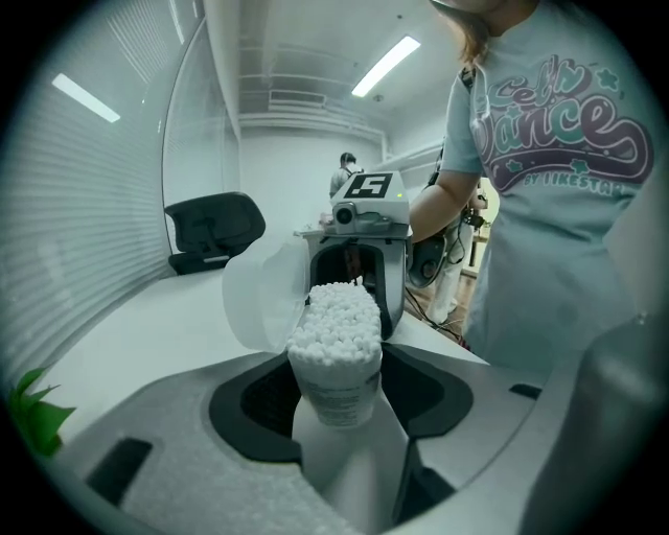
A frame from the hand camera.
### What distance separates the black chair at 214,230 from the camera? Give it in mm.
Roughly 413 mm.

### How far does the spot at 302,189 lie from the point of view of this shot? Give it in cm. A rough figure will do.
Roughly 284 cm.

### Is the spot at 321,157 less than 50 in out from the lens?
No.

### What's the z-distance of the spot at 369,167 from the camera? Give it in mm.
Roughly 3309 mm.

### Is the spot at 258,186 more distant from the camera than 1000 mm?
Yes.

